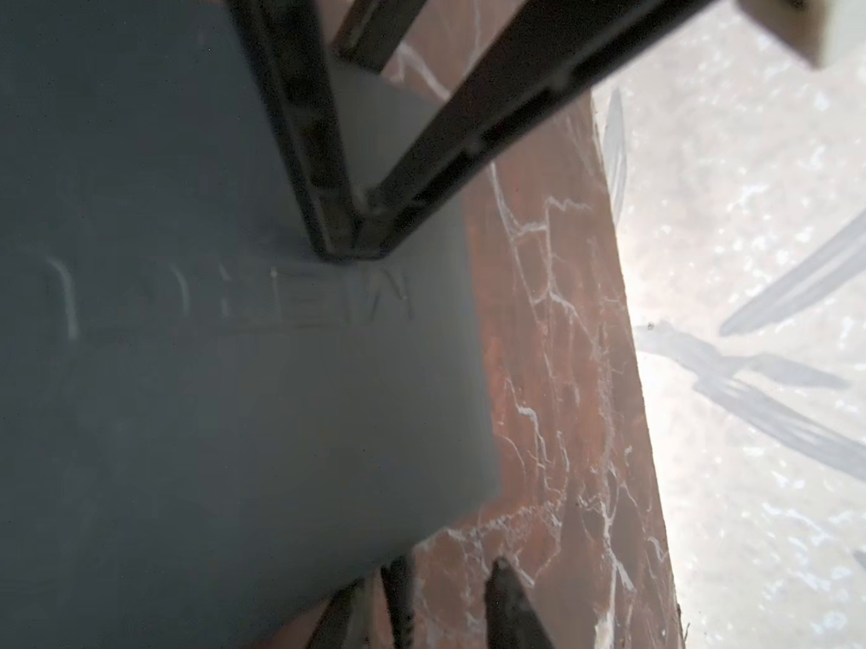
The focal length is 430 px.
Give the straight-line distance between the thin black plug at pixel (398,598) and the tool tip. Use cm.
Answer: 0.8
